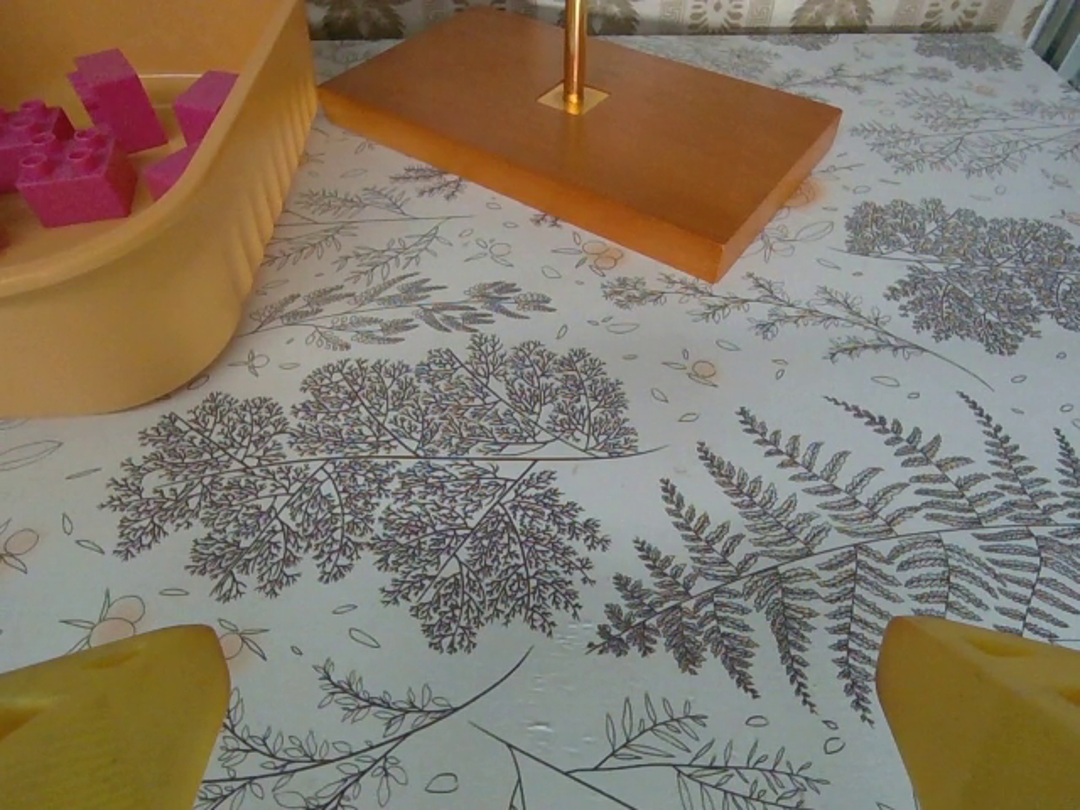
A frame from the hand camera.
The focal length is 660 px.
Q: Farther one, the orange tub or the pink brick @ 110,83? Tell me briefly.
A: The pink brick is the more distant one.
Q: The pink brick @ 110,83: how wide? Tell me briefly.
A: roughly 2.5 cm
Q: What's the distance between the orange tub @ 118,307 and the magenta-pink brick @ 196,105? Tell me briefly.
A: About 13.5 cm.
